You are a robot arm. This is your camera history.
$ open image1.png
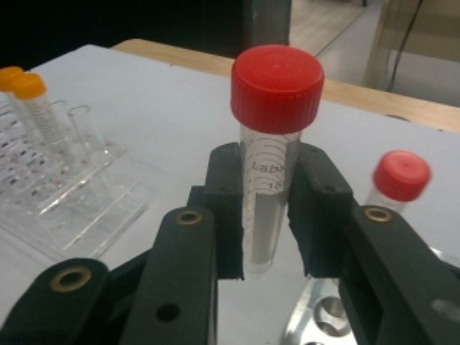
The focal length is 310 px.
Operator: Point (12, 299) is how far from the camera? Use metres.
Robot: 0.235 m
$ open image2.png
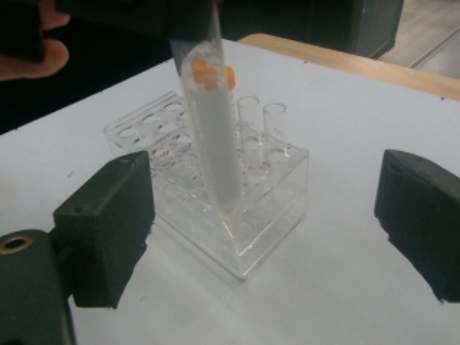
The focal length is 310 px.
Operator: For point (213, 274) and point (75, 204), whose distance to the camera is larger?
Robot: point (213, 274)
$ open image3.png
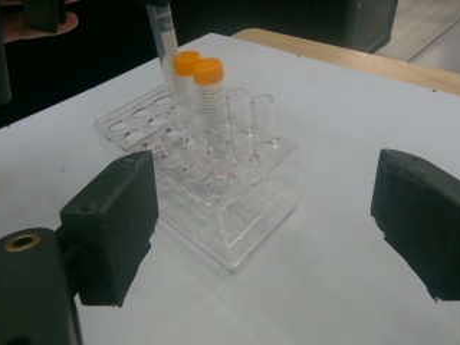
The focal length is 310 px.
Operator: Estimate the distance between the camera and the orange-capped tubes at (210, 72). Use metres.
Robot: 0.209 m
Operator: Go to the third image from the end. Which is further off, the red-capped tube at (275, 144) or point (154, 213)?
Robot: point (154, 213)
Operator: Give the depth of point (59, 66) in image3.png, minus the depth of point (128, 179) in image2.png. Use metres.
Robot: 0.621 m
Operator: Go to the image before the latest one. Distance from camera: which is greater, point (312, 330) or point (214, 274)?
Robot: point (214, 274)
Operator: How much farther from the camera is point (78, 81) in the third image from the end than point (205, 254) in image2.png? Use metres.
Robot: 0.239 m
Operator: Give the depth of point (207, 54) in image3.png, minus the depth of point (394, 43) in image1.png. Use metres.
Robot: -0.818 m
